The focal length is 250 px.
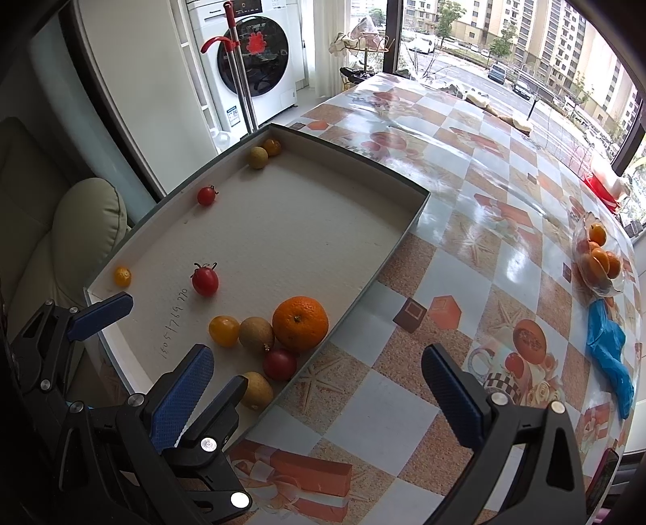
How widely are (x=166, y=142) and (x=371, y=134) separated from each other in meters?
0.657

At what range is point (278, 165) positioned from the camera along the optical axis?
266 millimetres

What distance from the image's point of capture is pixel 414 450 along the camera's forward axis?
0.138m

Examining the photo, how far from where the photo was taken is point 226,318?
168 millimetres

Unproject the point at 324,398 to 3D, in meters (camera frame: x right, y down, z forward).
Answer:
(0.006, 0.086, 0.161)

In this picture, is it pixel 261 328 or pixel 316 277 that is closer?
pixel 261 328

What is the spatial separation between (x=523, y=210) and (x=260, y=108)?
1406mm

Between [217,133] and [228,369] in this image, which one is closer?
[228,369]

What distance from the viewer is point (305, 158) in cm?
26.7

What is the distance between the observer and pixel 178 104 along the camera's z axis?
530mm

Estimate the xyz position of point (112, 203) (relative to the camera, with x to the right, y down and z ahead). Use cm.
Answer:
(-41.7, -15.0, 36.4)

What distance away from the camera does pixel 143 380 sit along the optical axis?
0.157m

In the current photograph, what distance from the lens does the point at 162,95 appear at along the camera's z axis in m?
0.466

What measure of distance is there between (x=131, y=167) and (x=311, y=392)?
0.839 meters

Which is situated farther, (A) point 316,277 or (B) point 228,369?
(A) point 316,277

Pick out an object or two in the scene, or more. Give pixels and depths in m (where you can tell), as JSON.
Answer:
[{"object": "yellow tomato", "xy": [224, 331], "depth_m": 0.162}, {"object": "blue bag", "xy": [606, 343]}, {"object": "shallow white tray", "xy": [355, 160], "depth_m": 0.230}, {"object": "dark red tomato", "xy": [280, 364], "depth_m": 0.152}]

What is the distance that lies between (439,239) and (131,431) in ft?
0.837

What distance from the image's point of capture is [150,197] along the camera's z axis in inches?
26.96
